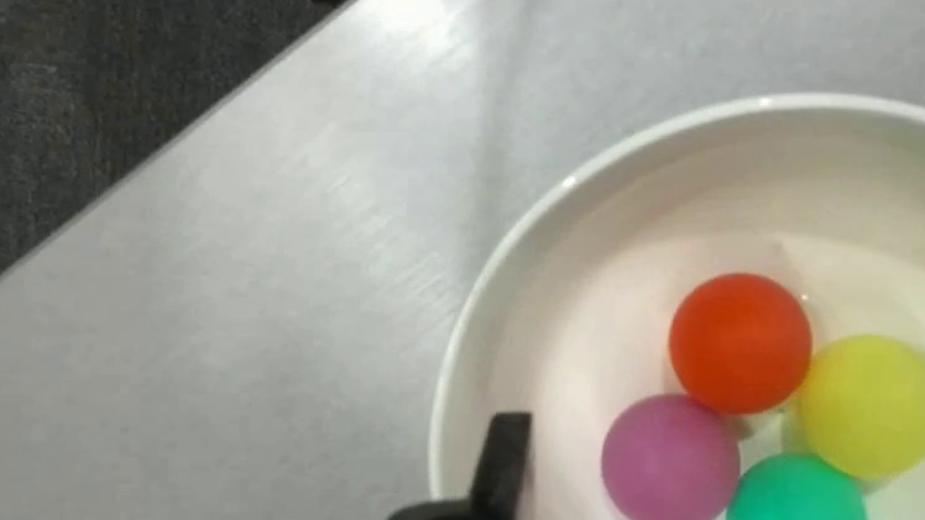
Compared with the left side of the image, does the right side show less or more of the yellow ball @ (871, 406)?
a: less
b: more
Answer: b
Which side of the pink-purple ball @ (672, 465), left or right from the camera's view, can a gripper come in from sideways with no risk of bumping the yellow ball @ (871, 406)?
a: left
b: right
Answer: a
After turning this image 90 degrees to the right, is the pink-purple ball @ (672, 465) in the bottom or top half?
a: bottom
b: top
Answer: a
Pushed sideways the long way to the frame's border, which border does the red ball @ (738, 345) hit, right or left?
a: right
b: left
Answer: b
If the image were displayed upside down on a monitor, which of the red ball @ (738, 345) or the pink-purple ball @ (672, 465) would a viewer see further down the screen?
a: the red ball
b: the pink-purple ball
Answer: a
